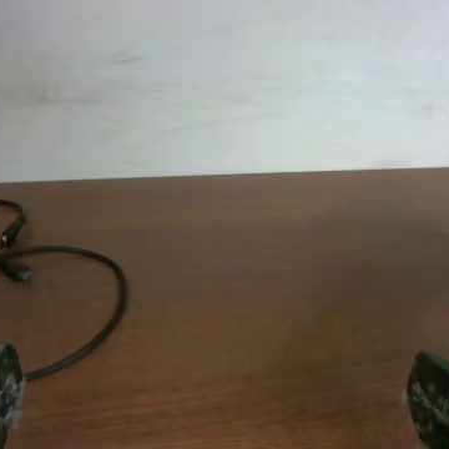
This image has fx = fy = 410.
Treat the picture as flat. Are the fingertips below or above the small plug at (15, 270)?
below
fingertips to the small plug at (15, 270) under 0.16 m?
no
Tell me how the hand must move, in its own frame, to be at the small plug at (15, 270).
left by 0.206 m, down by 0.144 m, forward by 0.269 m
